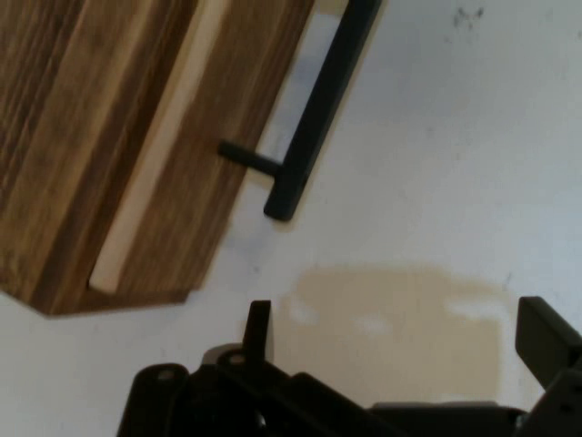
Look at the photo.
nearer of the surface at (195,407) and the handle @ (314,119): the surface at (195,407)
the surface at (420,46) z-depth: 37cm
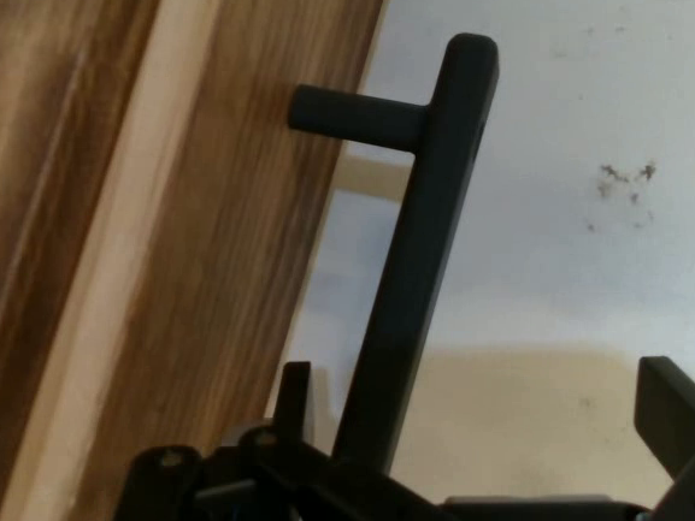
nearer of the handle bar @ (416,266) and the surface at (657,126): the handle bar @ (416,266)
the surface at (593,81) z-depth: 26cm
